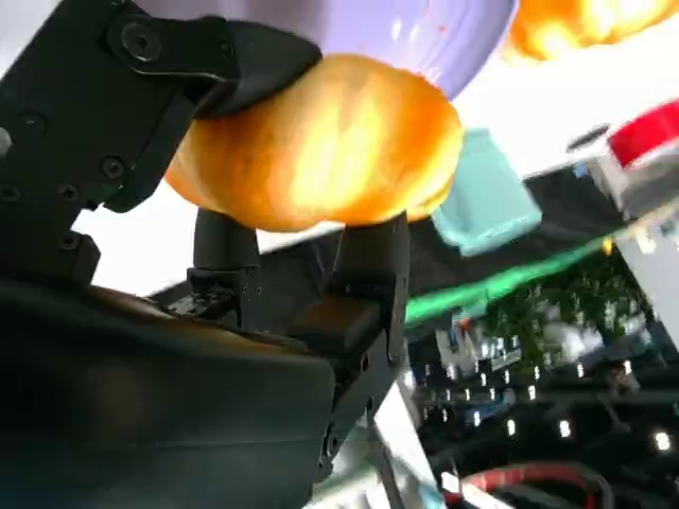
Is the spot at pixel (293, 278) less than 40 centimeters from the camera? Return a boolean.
False

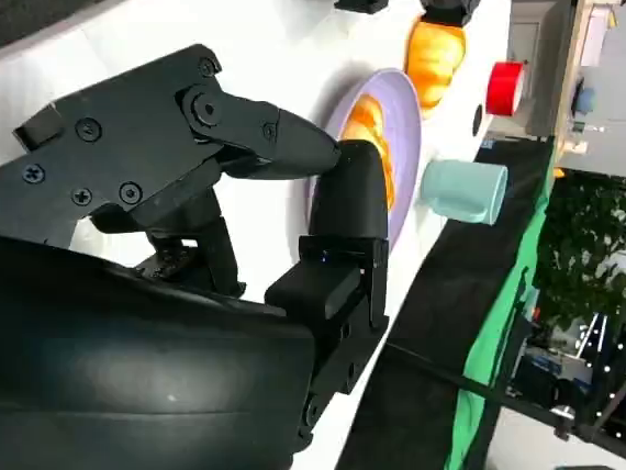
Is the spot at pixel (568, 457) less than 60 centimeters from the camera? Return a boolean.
False

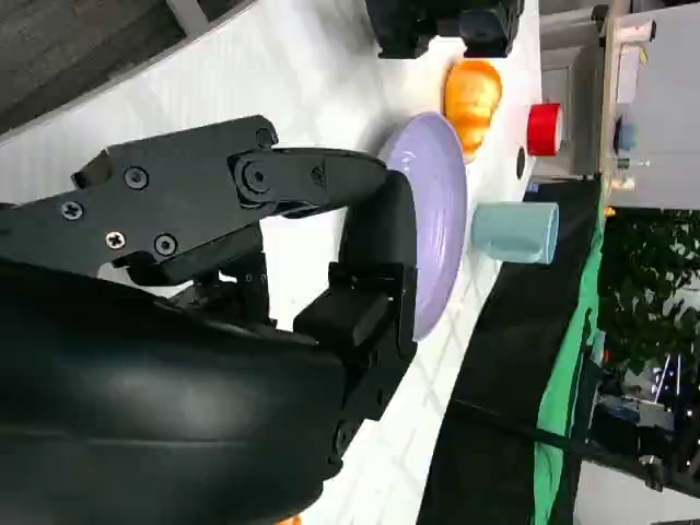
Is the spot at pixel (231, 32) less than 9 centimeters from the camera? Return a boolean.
False

